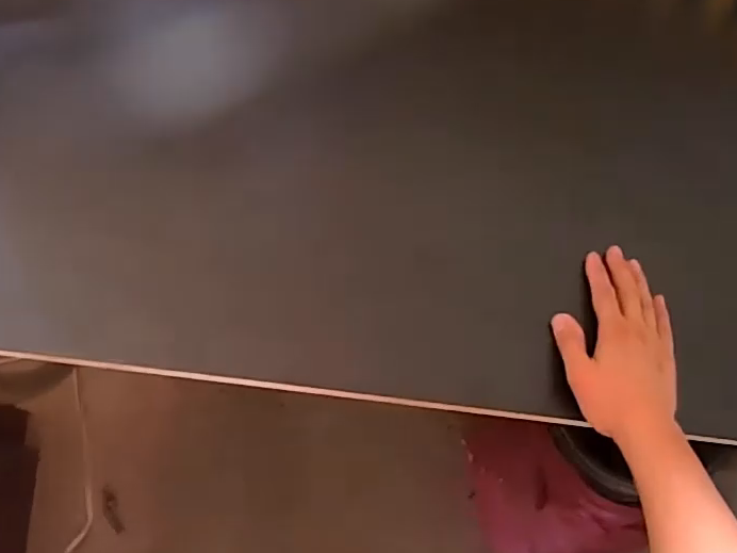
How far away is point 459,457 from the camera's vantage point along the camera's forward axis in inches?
53.65

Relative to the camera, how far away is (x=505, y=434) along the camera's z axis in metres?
1.26

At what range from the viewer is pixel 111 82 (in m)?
0.70

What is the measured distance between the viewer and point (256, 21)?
816 mm

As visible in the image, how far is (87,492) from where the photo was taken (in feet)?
4.25

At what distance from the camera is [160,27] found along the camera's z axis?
76.8 cm

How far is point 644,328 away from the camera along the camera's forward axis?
0.53 meters

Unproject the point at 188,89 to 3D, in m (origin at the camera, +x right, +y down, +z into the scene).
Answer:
(-0.204, -0.229, 0.746)

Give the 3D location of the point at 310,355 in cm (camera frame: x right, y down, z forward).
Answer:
(-5.0, 6.7, 55.7)

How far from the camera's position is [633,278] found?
56.5 centimetres

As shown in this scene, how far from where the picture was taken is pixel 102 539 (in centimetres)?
125.6

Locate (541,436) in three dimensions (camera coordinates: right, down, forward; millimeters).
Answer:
(327, 276, 1149)
